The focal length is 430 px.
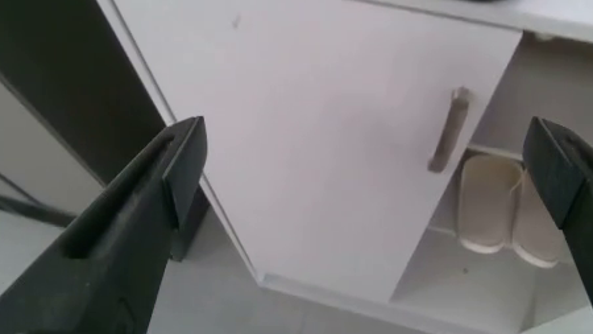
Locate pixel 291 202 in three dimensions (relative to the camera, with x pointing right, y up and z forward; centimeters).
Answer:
(-0.3, -4.4, 55.1)

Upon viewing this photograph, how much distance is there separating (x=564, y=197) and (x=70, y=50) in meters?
0.61

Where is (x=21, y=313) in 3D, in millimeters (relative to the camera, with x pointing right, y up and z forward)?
(-42, -23, 72)

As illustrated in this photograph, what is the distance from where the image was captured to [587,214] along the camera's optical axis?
0.09 meters

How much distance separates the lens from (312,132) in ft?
1.33

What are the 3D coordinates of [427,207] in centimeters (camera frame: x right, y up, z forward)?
(14.9, -4.5, 47.3)

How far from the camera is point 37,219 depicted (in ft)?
3.86

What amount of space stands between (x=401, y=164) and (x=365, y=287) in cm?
44.4

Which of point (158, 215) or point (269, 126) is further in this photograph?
point (269, 126)

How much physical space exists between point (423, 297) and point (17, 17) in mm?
774

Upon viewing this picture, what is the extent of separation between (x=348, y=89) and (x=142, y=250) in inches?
10.62

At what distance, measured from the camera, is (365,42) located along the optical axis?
0.29m

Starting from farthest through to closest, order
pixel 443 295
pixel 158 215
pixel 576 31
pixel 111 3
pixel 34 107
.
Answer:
pixel 443 295
pixel 34 107
pixel 111 3
pixel 576 31
pixel 158 215

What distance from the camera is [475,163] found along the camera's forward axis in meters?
0.69

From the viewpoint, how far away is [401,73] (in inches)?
12.21

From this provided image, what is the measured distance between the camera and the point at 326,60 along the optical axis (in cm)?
32.0

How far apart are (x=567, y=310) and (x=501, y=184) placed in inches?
8.43

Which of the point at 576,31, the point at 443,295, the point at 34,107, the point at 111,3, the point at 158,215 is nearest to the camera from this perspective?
the point at 158,215

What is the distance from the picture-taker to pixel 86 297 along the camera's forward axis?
73 millimetres

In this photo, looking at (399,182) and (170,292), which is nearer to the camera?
(399,182)

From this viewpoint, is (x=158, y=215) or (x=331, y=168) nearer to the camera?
(x=158, y=215)

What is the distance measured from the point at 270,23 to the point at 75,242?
250mm

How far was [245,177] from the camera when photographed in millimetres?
519
